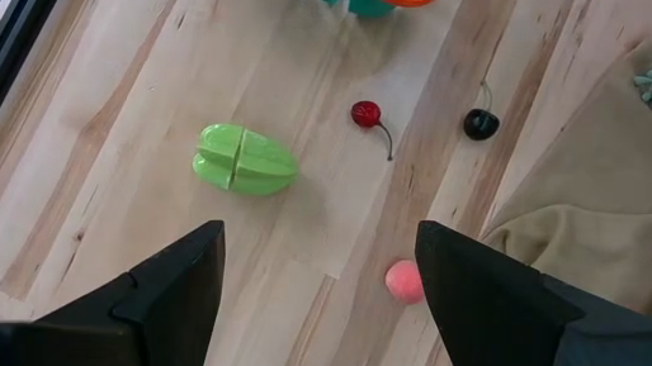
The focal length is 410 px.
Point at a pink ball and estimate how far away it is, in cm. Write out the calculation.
Position in the image: (404, 281)
Opposite edges: (398, 262), (408, 303)
Size in pixels = √((408 − 398)² + (303 − 262)²) = 42 px
Physical size ≈ 3.2 cm
Distance = focal length × physical size / size in pixels = 410 × 3.2 / 42 = 31.2 cm
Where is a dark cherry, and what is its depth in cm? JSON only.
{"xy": [481, 126], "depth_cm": 32.0}
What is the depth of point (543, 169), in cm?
33.4
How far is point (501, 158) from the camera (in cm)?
33.4
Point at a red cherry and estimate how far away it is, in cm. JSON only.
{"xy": [365, 115], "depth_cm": 32.5}
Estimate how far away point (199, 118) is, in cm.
34.0
